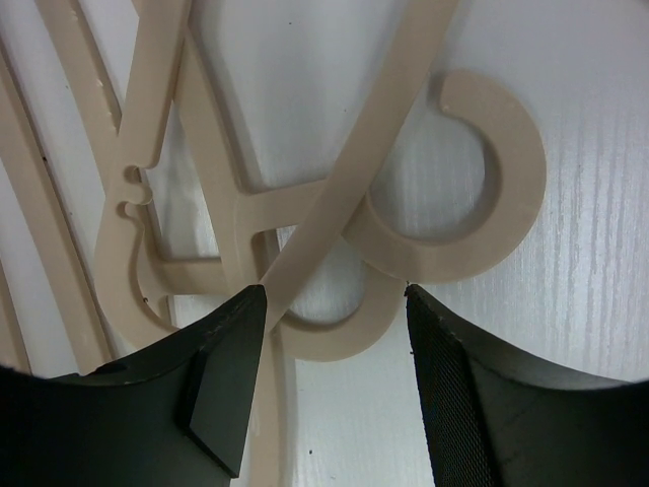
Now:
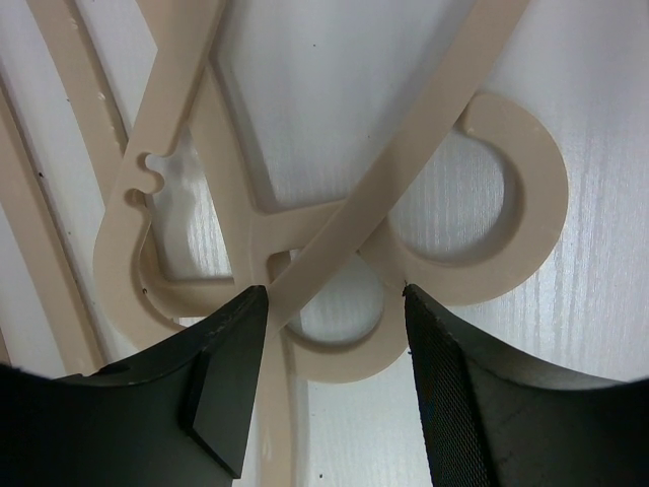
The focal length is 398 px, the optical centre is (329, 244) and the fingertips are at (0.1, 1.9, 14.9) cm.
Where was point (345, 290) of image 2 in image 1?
[329, 270]
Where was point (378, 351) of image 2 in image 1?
[365, 328]
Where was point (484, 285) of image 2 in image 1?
[465, 260]
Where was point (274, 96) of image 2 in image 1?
[255, 75]
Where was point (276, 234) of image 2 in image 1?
[259, 214]
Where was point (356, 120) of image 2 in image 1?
[333, 97]
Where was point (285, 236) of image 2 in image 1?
[268, 216]
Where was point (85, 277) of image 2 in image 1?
[88, 258]
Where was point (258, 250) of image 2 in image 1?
[242, 230]
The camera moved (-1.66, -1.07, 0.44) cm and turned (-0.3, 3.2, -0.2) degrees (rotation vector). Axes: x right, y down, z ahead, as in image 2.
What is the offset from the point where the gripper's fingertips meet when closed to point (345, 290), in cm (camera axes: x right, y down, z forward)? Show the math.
In image 1: (329, 270)
Lens distortion: small
Without the rotation = (329, 270) rotated by (0.3, -3.2, 0.2) degrees = (307, 268)
Disparity in x = 307 − 345 = -38 px
Pixels from centre = 307 − 329 = -22 px
Depth = (focal length × move right − pixels from centre × move ahead) / disparity = (398 × (-1.66) − (-22) × 0.44) / (-38) = (-660.68 − (-9.68)) / (-38) = -651 / (-38) = 17.1 cm
Right of the camera = (x − centre x) × depth / focal length = (345 − 329) × 17.1 / 398 = 0.7 cm
Down from the camera = (y − centre y) × depth / focal length = (290 − 244) × 17.1 / 398 = 2.0 cm
From the fingertips = (right, down, depth) − fingertips = (0.7, 2.0, 17.1) − (0.1, 1.9, 14.9) = (0.6, 0.1, 2.2) cm
Is that point where the fingertips would close? maybe
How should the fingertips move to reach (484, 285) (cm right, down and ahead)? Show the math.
In image 1: (465, 260)
Lens distortion: small
Without the rotation = (465, 260) rotated by (0.3, -3.2, 0.2) degrees = (441, 258)
Disparity in x = 441 − 484 = -43 px
Pixels from centre = 441 − 329 = 112 px
Depth = (focal length × move right − pixels from centre × move ahead) / disparity = (398 × (-1.66) − 112 × 0.44) / (-43) = (-660.68 − 49.28) / (-43) = -709.96 / (-43) = 16.5 cm
Right of the camera = (x − centre x) × depth / focal length = (484 − 329) × 16.5 / 398 = 6.4 cm
Down from the camera = (y − centre y) × depth / focal length = (285 − 244) × 16.5 / 398 = 1.7 cm
From the fingertips = (right, down, depth) − fingertips = (6.4, 1.7, 16.5) − (0.1, 1.9, 14.9) = (6.3, -0.2, 1.6) cm
Is that point where the fingertips would close? no
